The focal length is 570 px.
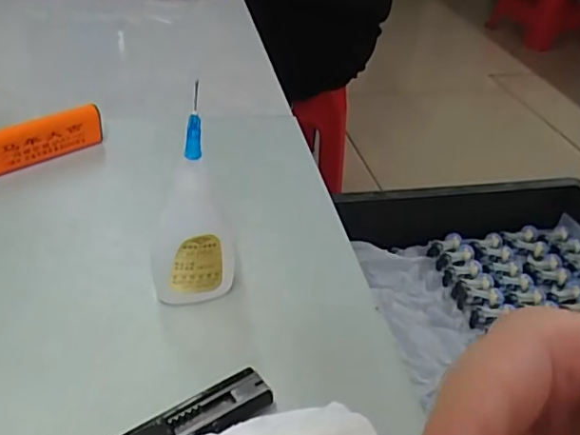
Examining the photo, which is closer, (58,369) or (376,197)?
(58,369)

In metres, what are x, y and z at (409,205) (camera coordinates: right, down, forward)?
(0.170, -0.018, 0.831)

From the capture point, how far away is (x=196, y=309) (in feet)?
0.797

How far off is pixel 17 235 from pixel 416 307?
0.592 m

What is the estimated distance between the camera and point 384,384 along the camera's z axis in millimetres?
221

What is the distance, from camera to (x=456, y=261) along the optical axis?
0.842 m

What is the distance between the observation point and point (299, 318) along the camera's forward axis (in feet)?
0.818

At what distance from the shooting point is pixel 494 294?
0.805 meters

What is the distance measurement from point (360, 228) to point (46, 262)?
0.606 metres

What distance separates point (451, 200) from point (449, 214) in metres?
0.025

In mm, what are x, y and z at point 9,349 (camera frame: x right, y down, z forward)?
(-108, 51, 215)

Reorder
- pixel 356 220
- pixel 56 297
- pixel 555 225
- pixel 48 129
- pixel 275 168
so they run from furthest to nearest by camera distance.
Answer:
pixel 555 225 > pixel 356 220 > pixel 275 168 > pixel 48 129 > pixel 56 297

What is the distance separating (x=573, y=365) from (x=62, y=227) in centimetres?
22.9

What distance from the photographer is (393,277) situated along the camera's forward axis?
80.6 cm

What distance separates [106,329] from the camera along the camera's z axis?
230 mm

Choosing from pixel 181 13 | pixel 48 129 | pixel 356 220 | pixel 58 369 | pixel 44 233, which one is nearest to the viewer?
pixel 58 369

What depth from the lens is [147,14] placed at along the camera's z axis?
1.885 ft

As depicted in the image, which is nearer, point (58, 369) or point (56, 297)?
point (58, 369)

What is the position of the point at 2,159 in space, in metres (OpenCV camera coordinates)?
(-0.155, -0.031, 0.300)

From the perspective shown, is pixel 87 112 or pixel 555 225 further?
pixel 555 225

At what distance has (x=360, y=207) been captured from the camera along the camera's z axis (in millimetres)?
811

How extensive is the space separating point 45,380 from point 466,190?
75.4 cm

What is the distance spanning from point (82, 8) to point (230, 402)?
19.39 inches
